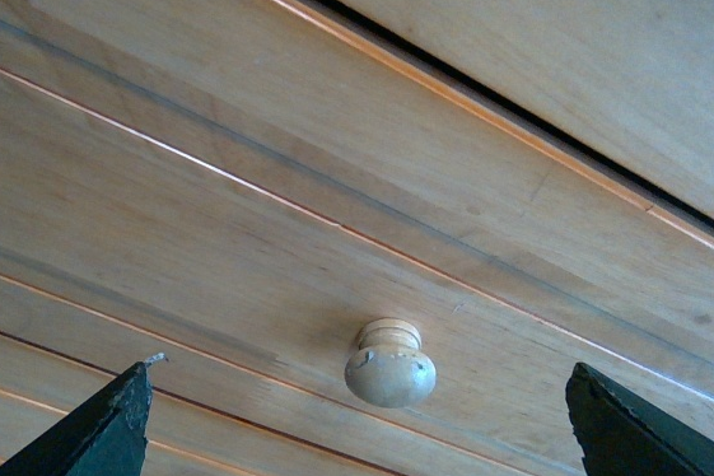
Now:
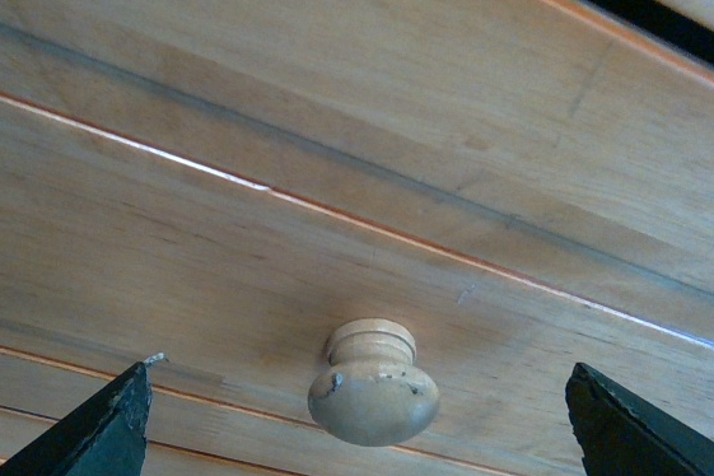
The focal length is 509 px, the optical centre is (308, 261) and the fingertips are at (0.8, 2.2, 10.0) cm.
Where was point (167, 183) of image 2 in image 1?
[273, 215]
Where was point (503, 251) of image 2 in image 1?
[486, 279]
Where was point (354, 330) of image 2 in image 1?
[380, 325]
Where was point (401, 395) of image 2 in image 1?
[411, 368]
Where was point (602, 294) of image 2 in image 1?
[550, 315]
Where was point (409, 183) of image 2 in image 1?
[429, 230]
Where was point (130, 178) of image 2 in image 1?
[251, 210]
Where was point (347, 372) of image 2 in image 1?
[376, 351]
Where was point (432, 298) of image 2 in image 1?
[435, 307]
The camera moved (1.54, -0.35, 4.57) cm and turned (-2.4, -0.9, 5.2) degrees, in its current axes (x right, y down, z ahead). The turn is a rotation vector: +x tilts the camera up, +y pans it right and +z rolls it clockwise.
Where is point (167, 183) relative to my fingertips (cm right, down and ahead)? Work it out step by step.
Same point in image 1: (273, 215)
Lens distortion: small
With the camera's turn undone = (273, 215) rotated by (2.4, 0.9, -5.2) degrees = (276, 197)
Shift in x = 276 − 167 = 109 px
Pixels from centre = 276 − 308 = -32 px
Depth = (focal length × move right − pixels from centre × move ahead) / shift = (509 × 1.54 − (-32) × 4.57) / 109 = (783.86 − (-146.24)) / 109 = 930.1 / 109 = 8.5 cm
Right of the camera = (x − centre x) × depth / focal length = (167 − 308) × 8.5 / 509 = -2.4 cm
Down from the camera = (y − centre y) × depth / focal length = (183 − 261) × 8.5 / 509 = -1.3 cm
From the fingertips = (right, down, depth) − fingertips = (-2.4, -1.3, 8.5) − (0.8, 2.2, 10.0) = (-3.2, -3.5, -1.5) cm
Between the fingers? no
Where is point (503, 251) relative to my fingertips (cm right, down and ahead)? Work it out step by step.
Same point in image 1: (486, 279)
Lens distortion: small
With the camera's turn undone = (486, 279) rotated by (2.4, 0.9, -5.2) degrees = (495, 241)
Shift in y = 241 − 251 = -10 px
Pixels from centre = 241 − 261 = -20 px
Depth = (focal length × move down − pixels from centre × move ahead) / shift = (509 × (-0.35) − (-20) × 4.57) / (-10) = (-178.15 − (-91.4)) / (-10) = -86.75 / (-10) = 8.7 cm
Right of the camera = (x − centre x) × depth / focal length = (503 − 308) × 8.7 / 509 = 3.3 cm
Down from the camera = (y − centre y) × depth / focal length = (251 − 261) × 8.7 / 509 = -0.2 cm
From the fingertips = (right, down, depth) − fingertips = (3.3, -0.2, 8.7) − (0.8, 2.2, 10.0) = (2.5, -2.4, -1.3) cm
Between the fingers? no
